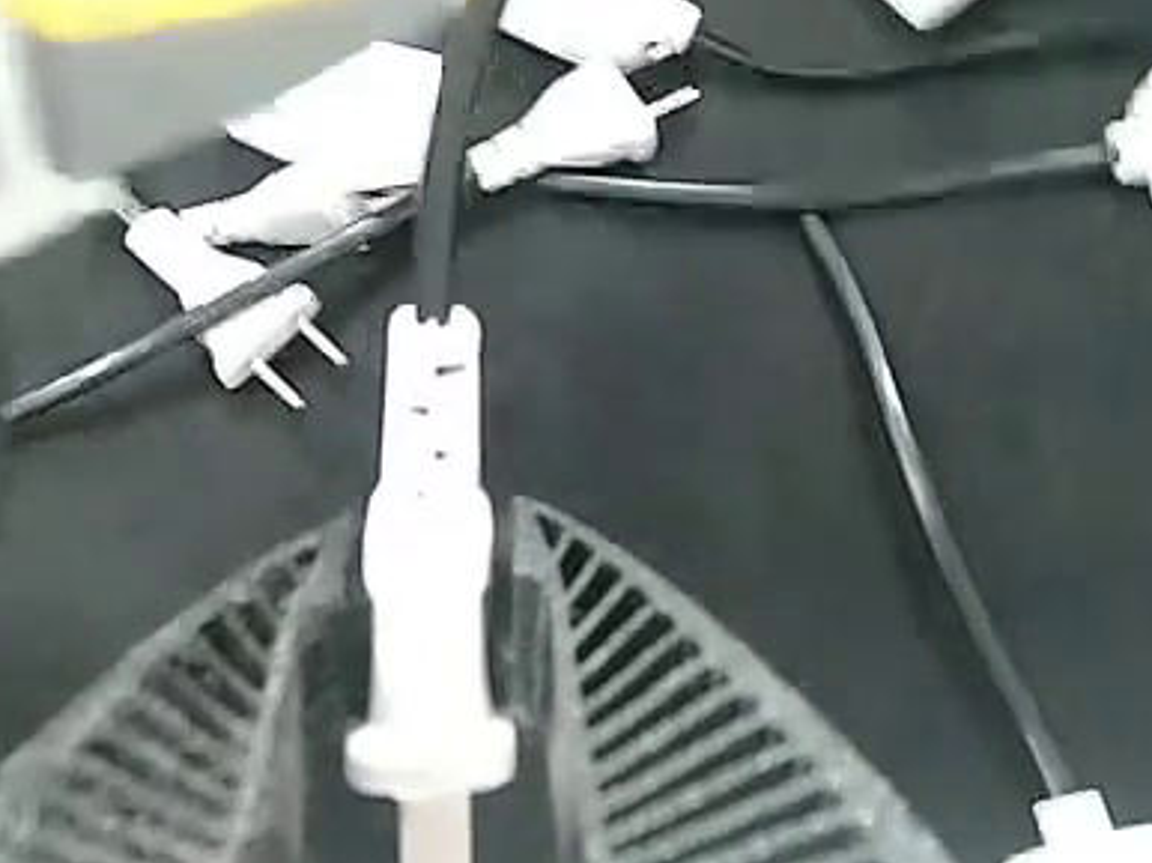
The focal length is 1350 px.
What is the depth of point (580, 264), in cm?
28.6
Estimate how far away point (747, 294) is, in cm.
28.4
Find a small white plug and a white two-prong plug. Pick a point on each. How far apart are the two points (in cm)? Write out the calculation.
Small white plug: at (589, 120), depth ≈ 28.3 cm
White two-prong plug: at (171, 249), depth ≈ 27.3 cm
Difference across the image ≈ 8.9 cm
Depth difference = 28.3 − 27.3 = 1.0 cm
Straight-line distance = √(difference across the image² + depth difference²) = √(8.9² + 1.0²) = 9.0 cm
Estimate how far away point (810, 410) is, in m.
0.275
